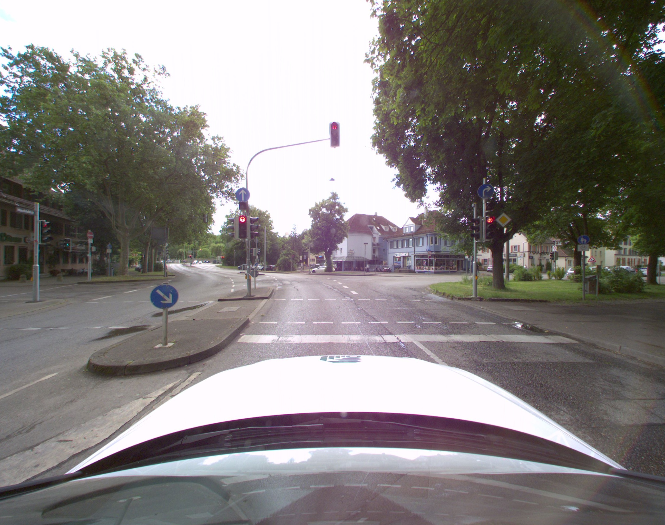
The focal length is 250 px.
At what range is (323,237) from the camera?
3640cm

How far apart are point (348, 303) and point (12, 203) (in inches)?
1222

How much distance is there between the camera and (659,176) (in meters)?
8.31

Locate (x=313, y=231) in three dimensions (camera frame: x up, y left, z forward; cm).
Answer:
(416, 332, 3538)

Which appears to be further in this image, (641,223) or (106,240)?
(106,240)

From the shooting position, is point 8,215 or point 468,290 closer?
point 468,290

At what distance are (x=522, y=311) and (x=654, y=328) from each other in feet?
8.52

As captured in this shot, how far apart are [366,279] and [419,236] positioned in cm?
2620

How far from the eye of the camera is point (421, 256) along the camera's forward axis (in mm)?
45875

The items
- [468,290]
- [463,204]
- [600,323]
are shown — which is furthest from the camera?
[463,204]

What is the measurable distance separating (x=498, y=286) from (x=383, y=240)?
47.5 m

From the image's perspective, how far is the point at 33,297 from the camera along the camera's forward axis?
12500 mm

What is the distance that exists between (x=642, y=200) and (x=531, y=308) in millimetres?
12474

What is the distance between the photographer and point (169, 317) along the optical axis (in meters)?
7.32

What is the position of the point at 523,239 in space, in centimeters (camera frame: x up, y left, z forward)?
(437, -3791, 5054)

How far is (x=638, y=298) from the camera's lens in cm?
1185

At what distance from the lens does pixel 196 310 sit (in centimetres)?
839

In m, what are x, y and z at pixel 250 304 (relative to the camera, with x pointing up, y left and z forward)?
(-1.55, 3.10, 8.88)

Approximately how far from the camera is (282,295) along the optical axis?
38.1 ft

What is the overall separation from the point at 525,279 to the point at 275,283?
24.9 m

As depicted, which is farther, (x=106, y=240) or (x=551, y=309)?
(x=106, y=240)

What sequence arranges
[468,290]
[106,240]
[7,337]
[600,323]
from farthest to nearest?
[106,240] → [468,290] → [600,323] → [7,337]

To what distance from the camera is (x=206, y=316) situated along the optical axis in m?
7.10
